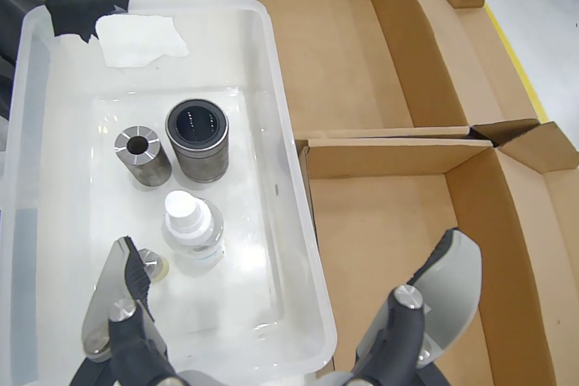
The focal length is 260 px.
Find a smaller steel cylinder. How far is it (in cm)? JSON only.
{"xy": [142, 158], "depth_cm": 21.9}
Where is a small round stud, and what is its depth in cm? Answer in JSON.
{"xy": [154, 267], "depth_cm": 21.2}
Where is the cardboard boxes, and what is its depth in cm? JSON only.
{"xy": [373, 199], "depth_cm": 29.8}
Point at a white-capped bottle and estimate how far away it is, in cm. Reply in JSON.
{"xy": [191, 231], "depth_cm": 14.4}
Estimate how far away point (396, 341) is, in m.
0.073
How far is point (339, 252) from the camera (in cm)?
27.6
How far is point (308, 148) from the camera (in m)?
0.230
